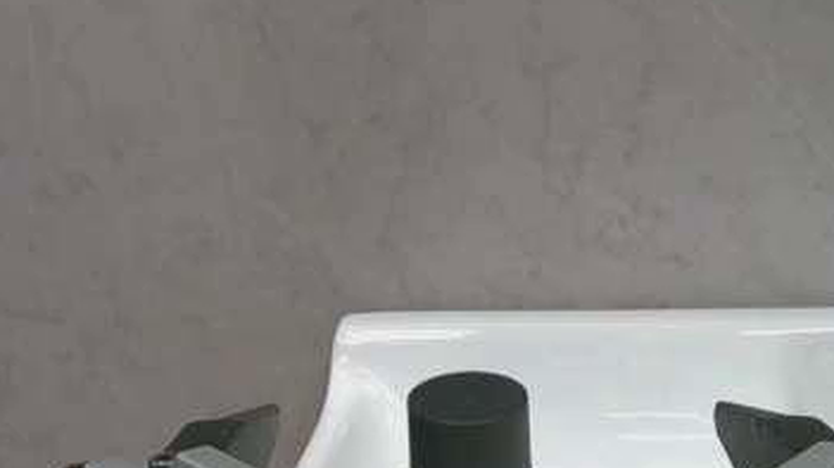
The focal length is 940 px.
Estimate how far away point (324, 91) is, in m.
0.450
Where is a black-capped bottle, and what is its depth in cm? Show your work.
Location: (471, 440)
Edge pixels: (410, 441), (529, 437)
Span in pixels = sqrt((529 - 410)^2 + (441 - 437)^2) = 119 px
True span: about 3.2 cm
Depth = focal length * true span / span in pixels = 940 * 3.2 / 119 = 25.3 cm
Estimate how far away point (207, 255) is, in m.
0.480
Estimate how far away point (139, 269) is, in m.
0.488
